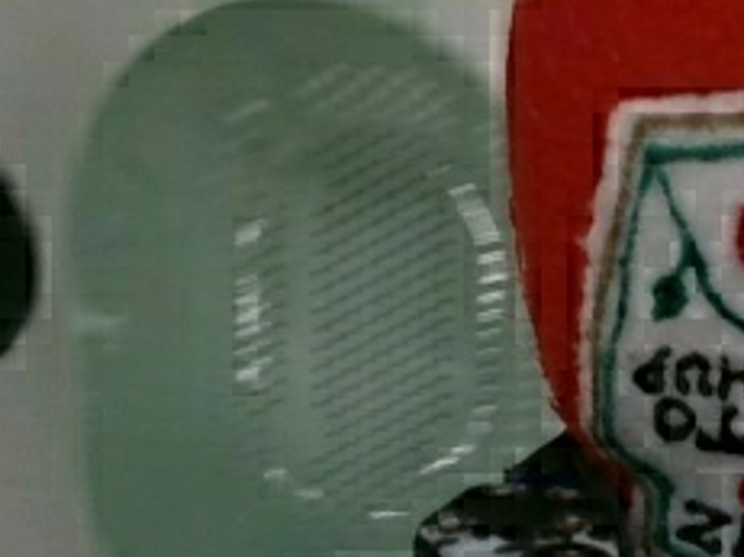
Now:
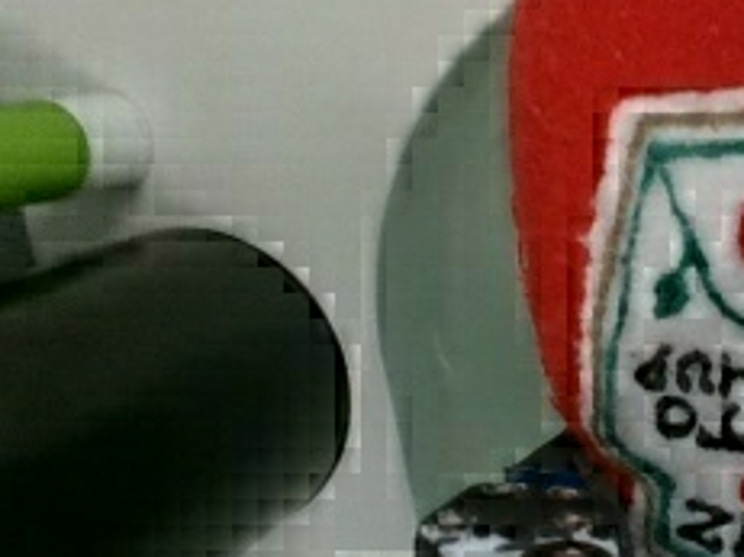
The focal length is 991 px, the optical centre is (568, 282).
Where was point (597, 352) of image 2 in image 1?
moved
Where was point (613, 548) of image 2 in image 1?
on the gripper
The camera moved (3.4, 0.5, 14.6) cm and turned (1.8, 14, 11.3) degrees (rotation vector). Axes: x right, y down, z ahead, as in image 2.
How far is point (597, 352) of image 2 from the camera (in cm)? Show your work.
In image 1: it moved, so can't triangulate
Depth ≈ 13.8 cm
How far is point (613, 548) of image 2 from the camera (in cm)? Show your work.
In image 1: it moves with the camera, so can't triangulate
Depth ≈ 11.5 cm
